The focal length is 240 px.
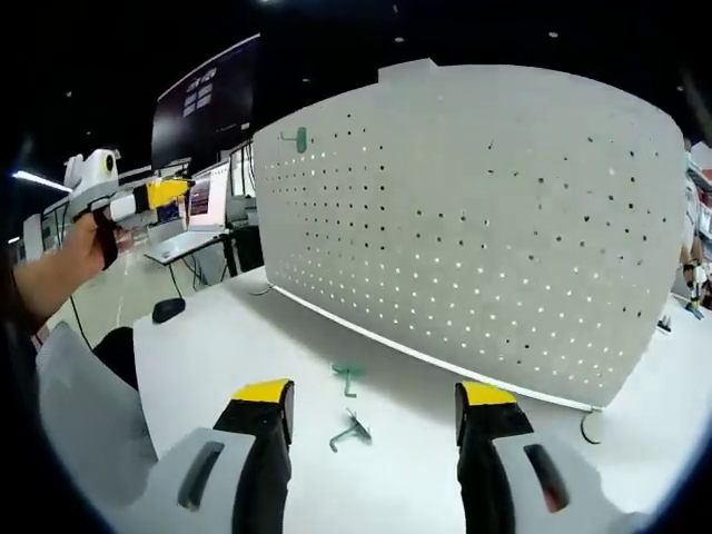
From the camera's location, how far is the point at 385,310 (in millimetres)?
334

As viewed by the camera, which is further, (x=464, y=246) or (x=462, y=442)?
(x=464, y=246)

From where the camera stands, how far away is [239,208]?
380.7 centimetres

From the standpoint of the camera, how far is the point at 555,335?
0.628 ft

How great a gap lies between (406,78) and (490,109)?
104 millimetres

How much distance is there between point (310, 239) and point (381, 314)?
0.171m

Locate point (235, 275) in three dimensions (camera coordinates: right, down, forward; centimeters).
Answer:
(-55.2, 0.7, 85.5)

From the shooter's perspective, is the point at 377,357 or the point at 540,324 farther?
the point at 377,357

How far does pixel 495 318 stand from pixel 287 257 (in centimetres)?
38.5

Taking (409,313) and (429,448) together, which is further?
(409,313)

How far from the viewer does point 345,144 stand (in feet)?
0.921

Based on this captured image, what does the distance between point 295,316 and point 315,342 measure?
0.302 ft

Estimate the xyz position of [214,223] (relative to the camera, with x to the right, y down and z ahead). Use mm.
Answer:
(-535, -174, 668)

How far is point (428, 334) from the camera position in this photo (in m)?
0.301

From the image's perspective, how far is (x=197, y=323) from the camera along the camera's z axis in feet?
1.269

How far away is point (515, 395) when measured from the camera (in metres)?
0.233

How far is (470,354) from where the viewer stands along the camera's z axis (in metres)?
0.269

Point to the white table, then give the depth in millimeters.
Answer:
(223, 345), 335 millimeters
